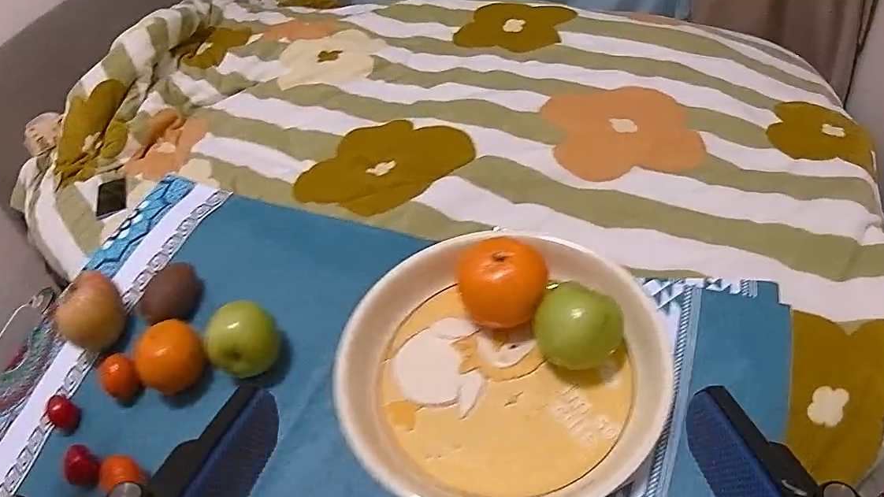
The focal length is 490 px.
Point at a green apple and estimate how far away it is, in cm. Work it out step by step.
Position in the image: (577, 325)
Edge pixels: (537, 311), (619, 346)
Span in the image = sqrt((619 - 537)^2 + (346 - 311)^2) = 89 px
Physical span: about 5.3 cm
Distance = focal length * physical span / span in the image = 490 * 5.3 / 89 = 29.2 cm
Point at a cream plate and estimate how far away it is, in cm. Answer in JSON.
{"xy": [424, 275], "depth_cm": 33.7}
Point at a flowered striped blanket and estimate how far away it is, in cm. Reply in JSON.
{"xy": [660, 143], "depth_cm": 74.4}
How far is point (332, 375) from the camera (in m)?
0.316
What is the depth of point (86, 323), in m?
0.303
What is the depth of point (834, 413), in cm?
40.4
